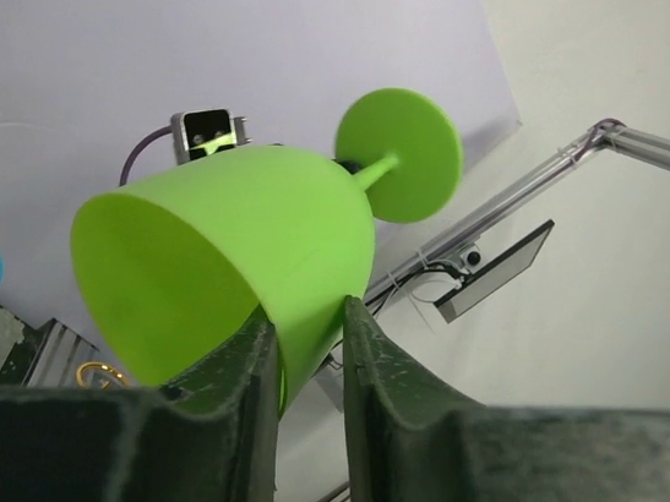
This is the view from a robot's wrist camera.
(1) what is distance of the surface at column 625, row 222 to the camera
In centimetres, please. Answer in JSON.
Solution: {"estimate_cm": 120.1}
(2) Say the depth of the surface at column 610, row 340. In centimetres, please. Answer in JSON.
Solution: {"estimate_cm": 143.5}
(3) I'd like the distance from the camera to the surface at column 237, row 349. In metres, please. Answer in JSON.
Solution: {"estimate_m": 0.101}
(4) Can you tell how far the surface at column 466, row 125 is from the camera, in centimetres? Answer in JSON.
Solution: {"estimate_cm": 87.1}
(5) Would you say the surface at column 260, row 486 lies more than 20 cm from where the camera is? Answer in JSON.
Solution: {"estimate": false}
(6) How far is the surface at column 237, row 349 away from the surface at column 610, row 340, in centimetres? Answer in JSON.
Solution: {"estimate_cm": 159.2}
